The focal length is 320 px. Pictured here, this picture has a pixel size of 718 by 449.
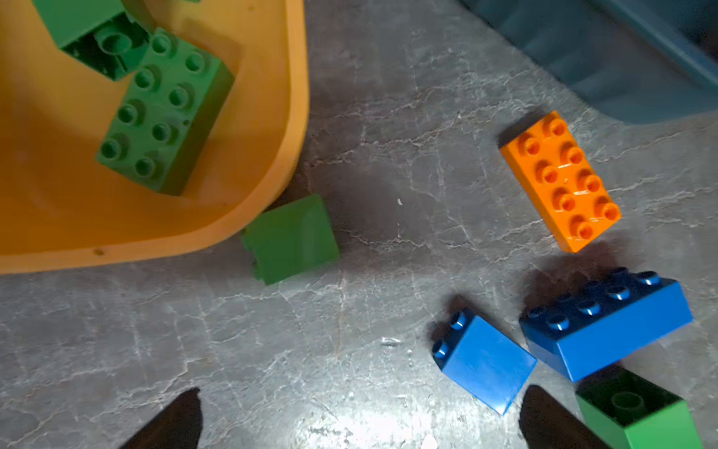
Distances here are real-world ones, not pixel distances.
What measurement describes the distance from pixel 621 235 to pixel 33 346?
0.315m

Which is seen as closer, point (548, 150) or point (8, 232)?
point (8, 232)

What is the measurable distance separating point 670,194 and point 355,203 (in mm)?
177

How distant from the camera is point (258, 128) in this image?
167 millimetres

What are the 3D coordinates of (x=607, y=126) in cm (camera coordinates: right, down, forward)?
(13.8, -5.1, 17.8)

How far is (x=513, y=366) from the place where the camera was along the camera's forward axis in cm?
16.0

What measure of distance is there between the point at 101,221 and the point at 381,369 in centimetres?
15.8

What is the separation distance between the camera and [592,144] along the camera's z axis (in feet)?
0.582

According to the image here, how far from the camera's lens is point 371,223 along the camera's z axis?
0.172 metres

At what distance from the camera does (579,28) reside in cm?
13.0

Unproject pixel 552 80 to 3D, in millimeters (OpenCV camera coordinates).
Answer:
(106, -74, 176)

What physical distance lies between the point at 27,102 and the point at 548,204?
0.876 ft

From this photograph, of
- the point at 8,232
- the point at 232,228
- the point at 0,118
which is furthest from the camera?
the point at 0,118

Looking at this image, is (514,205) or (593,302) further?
(514,205)

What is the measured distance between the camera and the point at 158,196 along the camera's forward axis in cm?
16.5

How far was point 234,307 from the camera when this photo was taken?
0.170 meters

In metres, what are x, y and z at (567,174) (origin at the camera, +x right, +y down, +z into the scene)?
(0.109, -0.024, 0.167)

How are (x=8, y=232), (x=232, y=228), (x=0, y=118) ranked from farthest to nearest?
(x=0, y=118), (x=8, y=232), (x=232, y=228)

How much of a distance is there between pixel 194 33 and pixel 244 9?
28 millimetres

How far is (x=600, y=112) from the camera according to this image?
17.8cm

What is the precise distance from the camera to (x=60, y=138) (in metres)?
0.163

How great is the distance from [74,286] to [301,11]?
16.9 centimetres

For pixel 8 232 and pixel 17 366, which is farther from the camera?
pixel 17 366
